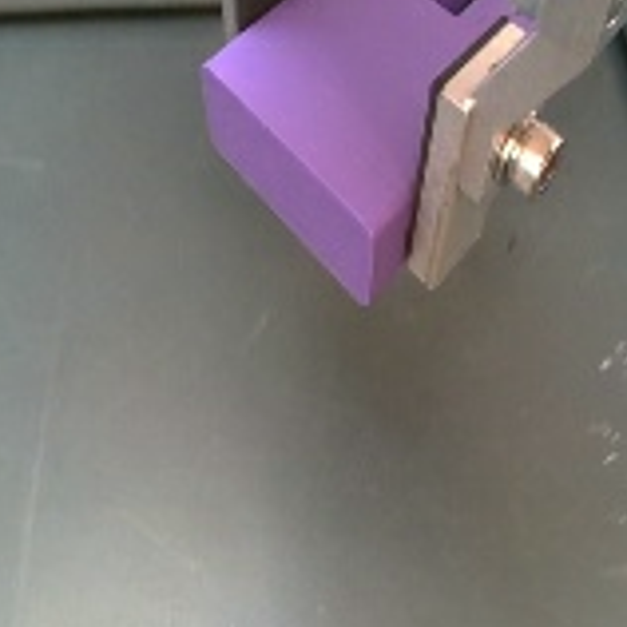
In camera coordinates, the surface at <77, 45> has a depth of 291 mm.
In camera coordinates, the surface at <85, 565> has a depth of 193 mm.
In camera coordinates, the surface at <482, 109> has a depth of 106 mm.
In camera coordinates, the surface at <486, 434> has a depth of 214 mm.
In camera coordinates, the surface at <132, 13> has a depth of 300 mm.
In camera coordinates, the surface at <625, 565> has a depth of 196 mm.
